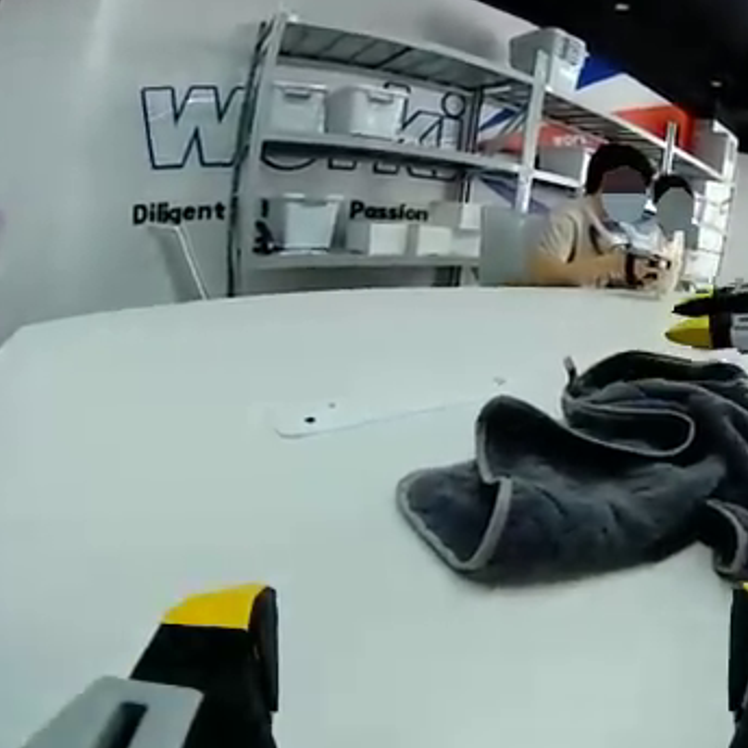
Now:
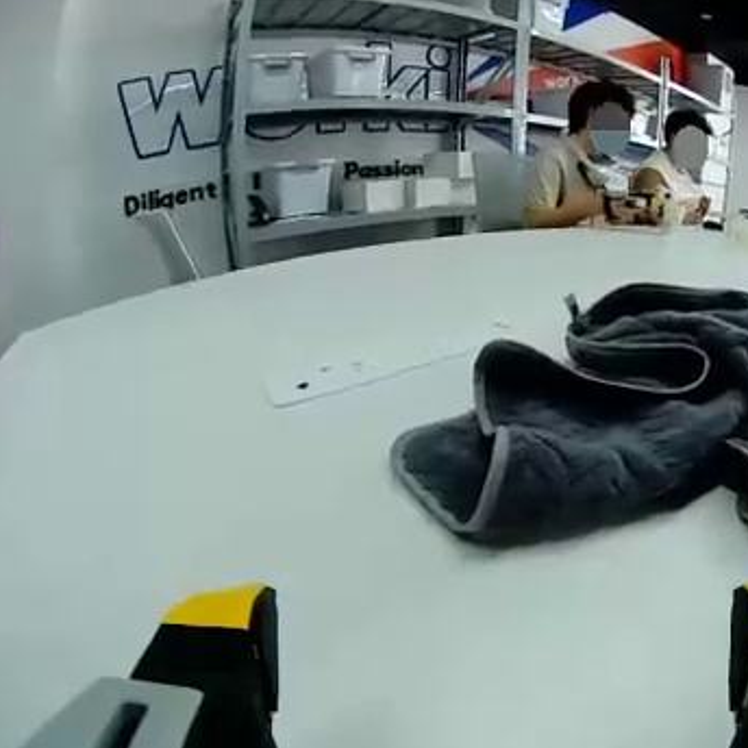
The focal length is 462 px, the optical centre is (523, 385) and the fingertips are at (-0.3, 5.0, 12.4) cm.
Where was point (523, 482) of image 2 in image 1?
[523, 528]
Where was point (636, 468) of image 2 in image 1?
[625, 521]
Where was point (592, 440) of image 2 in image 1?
[585, 494]
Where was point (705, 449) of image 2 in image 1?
[689, 507]
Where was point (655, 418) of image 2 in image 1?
[643, 477]
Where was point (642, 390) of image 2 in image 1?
[631, 451]
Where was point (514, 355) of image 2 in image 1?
[515, 411]
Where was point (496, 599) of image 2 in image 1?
[494, 633]
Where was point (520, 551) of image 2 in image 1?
[517, 590]
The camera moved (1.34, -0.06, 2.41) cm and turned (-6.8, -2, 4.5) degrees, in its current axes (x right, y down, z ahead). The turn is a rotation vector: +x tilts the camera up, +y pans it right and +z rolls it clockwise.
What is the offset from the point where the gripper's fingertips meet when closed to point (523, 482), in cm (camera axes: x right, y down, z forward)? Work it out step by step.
In image 1: (523, 528)
Lens distortion: small
With the camera's turn undone = (523, 528) rotated by (6.8, 2, -4.5) degrees = (548, 469)
Parallax in x = 548 − 523 = 25 px
Pixels from centre = 548 − 523 = 25 px
Depth = (focal length × move right − pixels from centre × move ahead) ÷ parallax = (462 × 1.34 − 25 × 2.41) ÷ 25 = (619.08 − 60.25) ÷ 25 = 558.83 ÷ 25 = 22.4 cm
Right of the camera = (x − centre x) × depth ÷ focal length = (523 − 523) × 22.4 ÷ 462 = 0.0 cm
Down from the camera = (y − centre y) × depth ÷ focal length = (482 − 385) × 22.4 ÷ 462 = 4.7 cm
From the fingertips = (right, down, depth) − fingertips = (0.0, 4.7, 22.4) − (-0.3, 5.0, 12.4) = (0.3, -0.3, 10.0) cm
Between the fingers? no
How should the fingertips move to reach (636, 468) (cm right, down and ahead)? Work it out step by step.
In image 1: (625, 521)
Lens distortion: too large to triangulate
Depth ≈ 23.8 cm
Right of the camera ≈ 6.0 cm
Down from the camera ≈ 4.4 cm
From the fingertips = (right, down, depth) − fingertips = (6.0, 4.4, 23.8) − (-0.3, 5.0, 12.4) = (6.3, -0.6, 11.4) cm
Between the fingers? no
